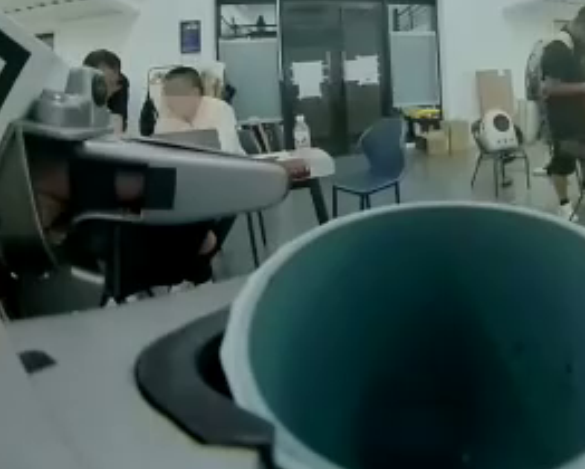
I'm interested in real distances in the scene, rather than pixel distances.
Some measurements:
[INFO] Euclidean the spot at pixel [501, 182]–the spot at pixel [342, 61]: 3.18 m
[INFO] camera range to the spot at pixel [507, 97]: 4.47 m
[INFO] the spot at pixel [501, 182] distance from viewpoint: 2.98 m
